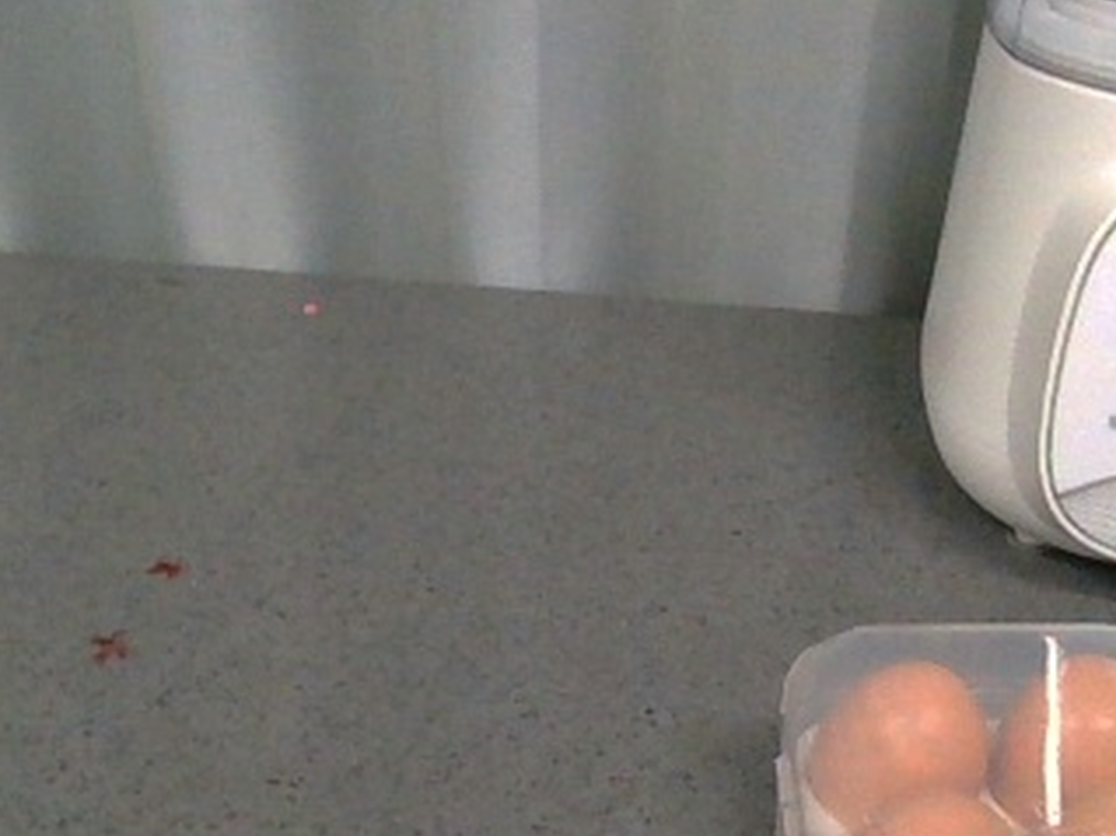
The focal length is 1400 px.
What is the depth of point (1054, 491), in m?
0.46
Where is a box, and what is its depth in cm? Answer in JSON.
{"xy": [1033, 781], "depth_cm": 31.2}
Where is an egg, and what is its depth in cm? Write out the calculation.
Pixel: (907, 729)
Edge pixels: (810, 762), (986, 714)
Apparent size = √((986 − 810)² + (762 − 714)²) = 182 px
Physical size ≈ 4.3 cm
Distance = focal length × physical size / apparent size = 1400 × 4.3 / 182 = 33.1 cm
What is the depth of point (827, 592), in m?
0.48
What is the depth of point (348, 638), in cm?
43.8
